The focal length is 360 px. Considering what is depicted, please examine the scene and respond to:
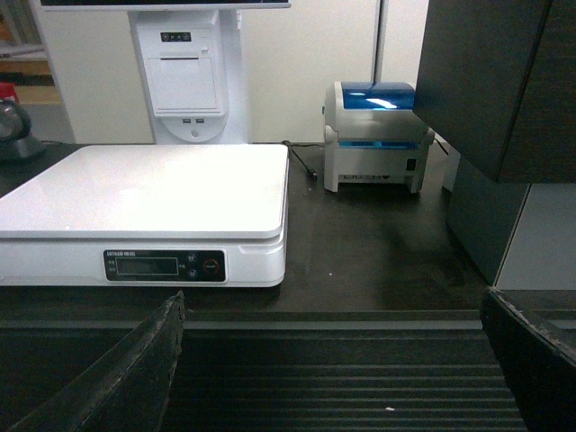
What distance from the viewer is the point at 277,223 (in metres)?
0.392

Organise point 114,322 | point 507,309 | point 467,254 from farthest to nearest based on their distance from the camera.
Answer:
point 467,254 > point 114,322 > point 507,309

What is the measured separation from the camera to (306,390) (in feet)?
1.497

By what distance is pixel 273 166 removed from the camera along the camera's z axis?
1.772ft

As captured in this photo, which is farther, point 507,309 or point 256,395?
point 256,395

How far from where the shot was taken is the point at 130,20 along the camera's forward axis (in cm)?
58.3

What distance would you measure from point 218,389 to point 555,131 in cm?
44.5

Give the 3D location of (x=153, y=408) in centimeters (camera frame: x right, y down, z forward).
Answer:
(-3.3, 4.3, 8.4)

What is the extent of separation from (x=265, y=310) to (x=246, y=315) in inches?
0.85

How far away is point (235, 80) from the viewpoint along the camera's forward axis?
25.35 inches

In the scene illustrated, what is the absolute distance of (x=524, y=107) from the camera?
275 mm

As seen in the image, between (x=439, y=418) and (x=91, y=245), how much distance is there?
476mm

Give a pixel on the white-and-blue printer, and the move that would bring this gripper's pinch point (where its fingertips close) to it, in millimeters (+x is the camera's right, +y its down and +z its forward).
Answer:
(376, 135), offset (128, -169, 503)

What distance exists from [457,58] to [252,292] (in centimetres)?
33.9

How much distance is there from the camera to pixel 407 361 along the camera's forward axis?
17.07 inches

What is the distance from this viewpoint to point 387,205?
62.4cm

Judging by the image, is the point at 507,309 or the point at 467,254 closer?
the point at 507,309

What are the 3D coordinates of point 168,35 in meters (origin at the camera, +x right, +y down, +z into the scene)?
(-0.200, -0.299, 0.574)
